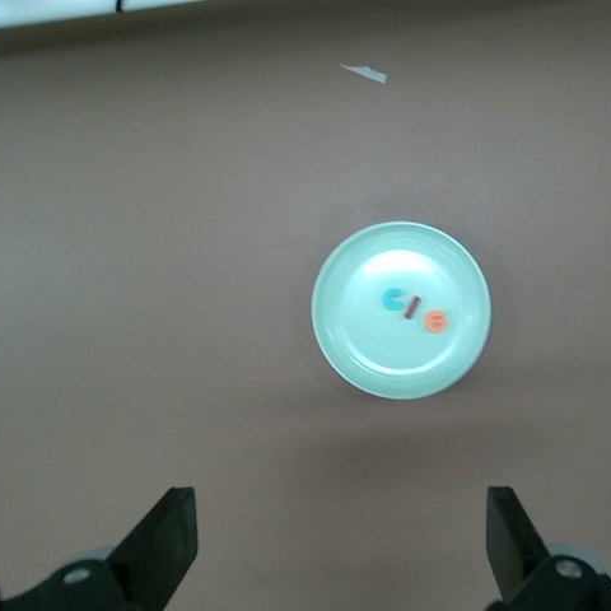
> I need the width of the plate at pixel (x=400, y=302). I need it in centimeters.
19.7 cm
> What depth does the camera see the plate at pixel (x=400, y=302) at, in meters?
0.563 m
